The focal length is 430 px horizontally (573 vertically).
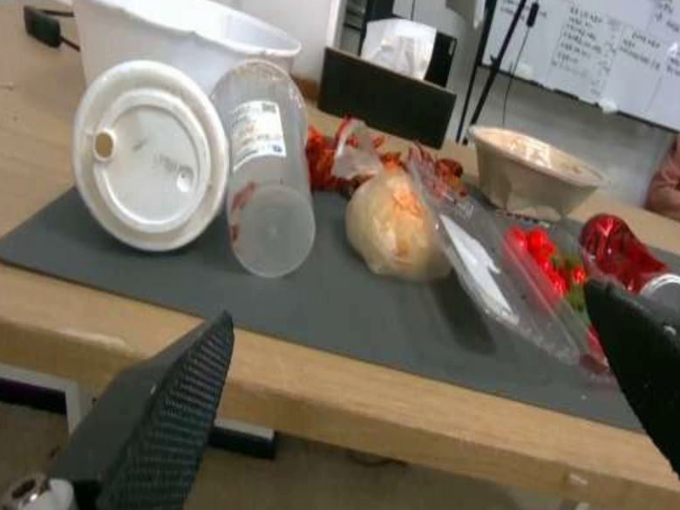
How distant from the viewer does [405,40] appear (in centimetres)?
70.2

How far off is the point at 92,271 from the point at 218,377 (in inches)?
6.94

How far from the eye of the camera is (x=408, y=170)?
1.218 ft

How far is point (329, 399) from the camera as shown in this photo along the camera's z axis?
218mm

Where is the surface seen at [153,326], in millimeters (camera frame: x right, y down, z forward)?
(-97, 28, 228)

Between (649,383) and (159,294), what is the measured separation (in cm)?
23.3

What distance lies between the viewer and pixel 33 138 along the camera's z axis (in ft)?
1.173

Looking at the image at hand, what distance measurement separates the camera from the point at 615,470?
22.6 centimetres

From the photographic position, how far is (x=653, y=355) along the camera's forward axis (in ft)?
0.270

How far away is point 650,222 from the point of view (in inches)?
28.41

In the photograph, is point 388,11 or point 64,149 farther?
point 388,11

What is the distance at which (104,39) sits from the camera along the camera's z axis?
36.2cm

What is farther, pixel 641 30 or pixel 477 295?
pixel 641 30

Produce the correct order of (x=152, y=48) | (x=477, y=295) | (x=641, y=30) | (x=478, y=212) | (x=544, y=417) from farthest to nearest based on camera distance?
1. (x=641, y=30)
2. (x=478, y=212)
3. (x=152, y=48)
4. (x=477, y=295)
5. (x=544, y=417)

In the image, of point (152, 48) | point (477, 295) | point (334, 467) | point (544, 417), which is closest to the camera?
point (544, 417)

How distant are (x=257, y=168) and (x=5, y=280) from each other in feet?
0.449

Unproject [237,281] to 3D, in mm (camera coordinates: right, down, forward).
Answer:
(-65, 13, 276)

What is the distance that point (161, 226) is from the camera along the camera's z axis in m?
0.261

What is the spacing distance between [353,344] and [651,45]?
9.502 feet

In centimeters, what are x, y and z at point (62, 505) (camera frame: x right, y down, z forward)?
(-4.2, 2.8, 6.5)

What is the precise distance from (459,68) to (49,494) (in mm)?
2687

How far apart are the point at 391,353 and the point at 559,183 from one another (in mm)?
354

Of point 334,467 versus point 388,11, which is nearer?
point 388,11
